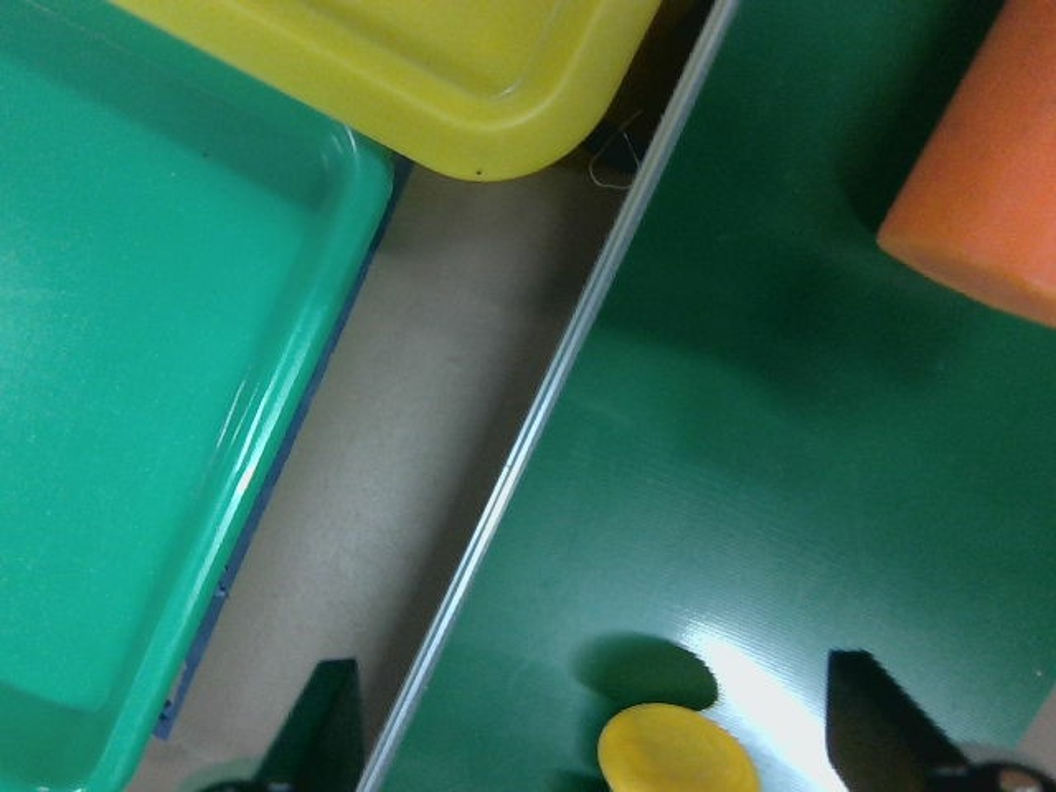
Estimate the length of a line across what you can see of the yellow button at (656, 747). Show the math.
Actual size ≈ 3.7 cm
Edges: (599, 747), (741, 747)
Apparent size = 741 - 599 = 142 px
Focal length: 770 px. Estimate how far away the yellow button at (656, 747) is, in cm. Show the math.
Distance = focal length * actual size / apparent size = 770 * 3.7 / 142 = 20.1 cm
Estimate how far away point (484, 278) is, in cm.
23.9
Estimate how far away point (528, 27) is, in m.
0.222
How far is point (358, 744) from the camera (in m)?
0.145
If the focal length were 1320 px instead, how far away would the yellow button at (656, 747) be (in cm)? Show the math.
Distance = focal length * actual size / apparent size = 1320 * 3.7 / 142 = 34.4 cm
